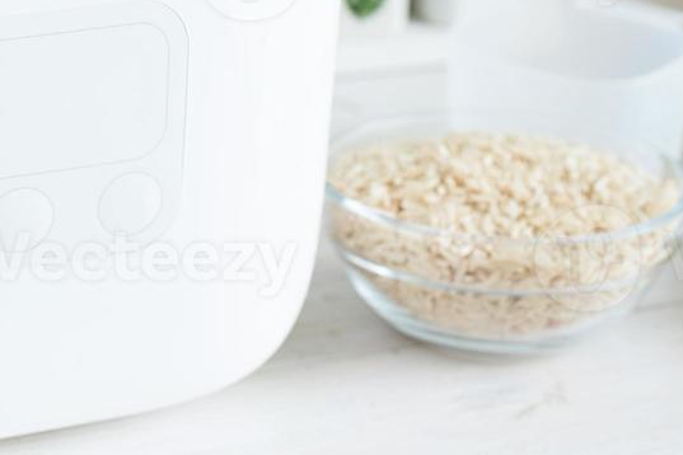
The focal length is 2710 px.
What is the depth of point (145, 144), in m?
0.711
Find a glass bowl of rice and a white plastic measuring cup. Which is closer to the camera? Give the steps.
Glass bowl of rice: pixel (499, 228), depth ≈ 78.3 cm
White plastic measuring cup: pixel (581, 67), depth ≈ 90.7 cm
Comparison: 78.3 < 90.7
Closer to the camera: glass bowl of rice
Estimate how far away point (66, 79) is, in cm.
69.8
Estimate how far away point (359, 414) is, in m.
0.770
